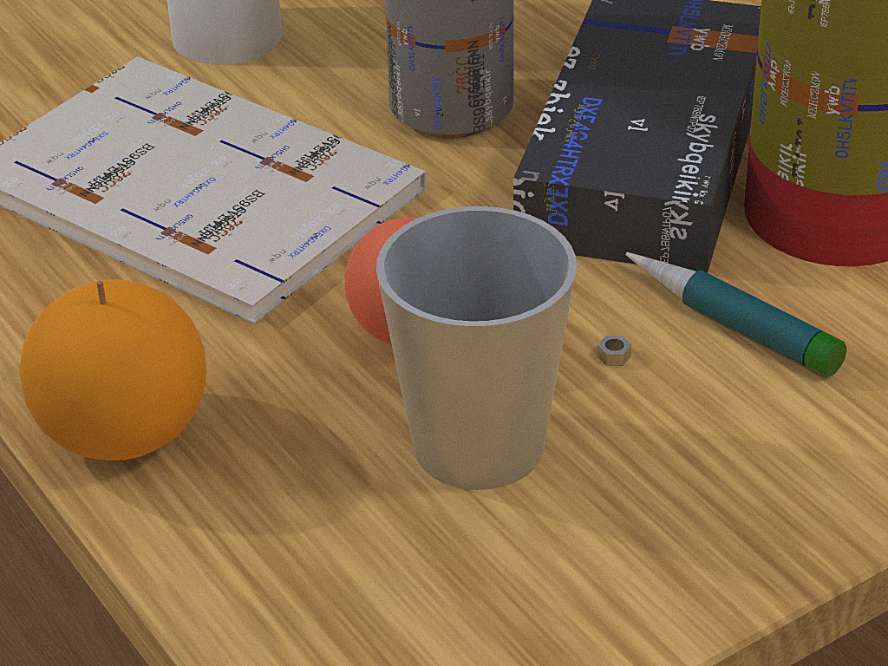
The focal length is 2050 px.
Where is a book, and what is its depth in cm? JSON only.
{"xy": [199, 186], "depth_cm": 98.6}
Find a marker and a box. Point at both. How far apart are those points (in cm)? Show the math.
Marker: pixel (750, 316), depth ≈ 89.2 cm
Box: pixel (645, 130), depth ≈ 96.3 cm
Difference in the image plane ≈ 9.6 cm
Depth difference = 96.3 − 89.2 = 7.1 cm
Straight-line distance = √(difference in the image plane² + depth difference²) = √(9.6² + 7.1²) = 11.9 cm
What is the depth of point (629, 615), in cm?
77.5
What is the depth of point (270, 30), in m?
1.098
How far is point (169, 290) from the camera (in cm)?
94.0
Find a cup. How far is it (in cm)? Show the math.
Position in the image: (477, 366)
Opposite edges: (438, 479), (487, 206)
Size in pixels = √((487 − 438)² + (479 − 206)²) = 277 px
Actual size ≈ 11.3 cm
Distance = focal length × actual size / size in pixels = 2050 × 11.3 / 277 = 83.6 cm
